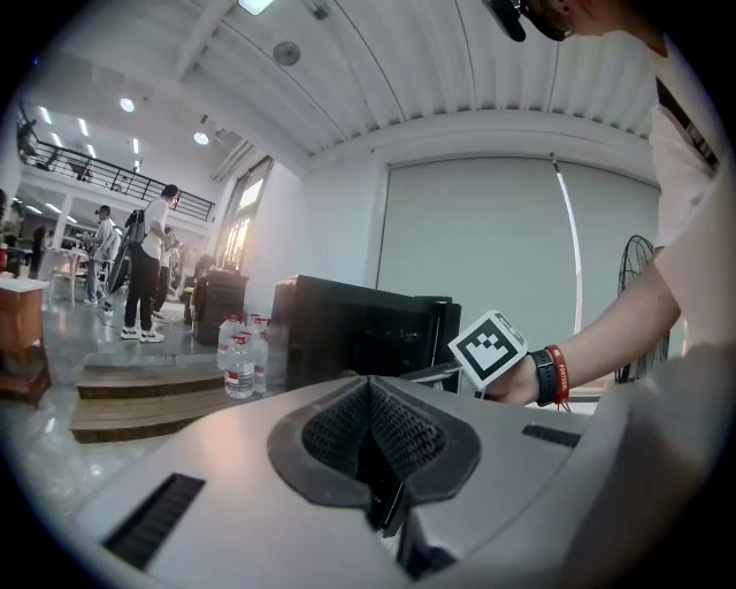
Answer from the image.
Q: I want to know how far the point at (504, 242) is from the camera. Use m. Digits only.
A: 1.31
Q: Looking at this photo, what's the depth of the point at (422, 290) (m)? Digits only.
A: 1.60
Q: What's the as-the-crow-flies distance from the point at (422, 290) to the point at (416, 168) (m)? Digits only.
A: 1.48
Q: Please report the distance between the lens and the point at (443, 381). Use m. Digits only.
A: 0.22
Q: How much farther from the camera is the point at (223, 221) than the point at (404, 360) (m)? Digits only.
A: 4.77
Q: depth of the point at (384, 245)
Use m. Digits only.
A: 1.85
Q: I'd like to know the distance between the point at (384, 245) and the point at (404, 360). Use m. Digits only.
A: 1.52
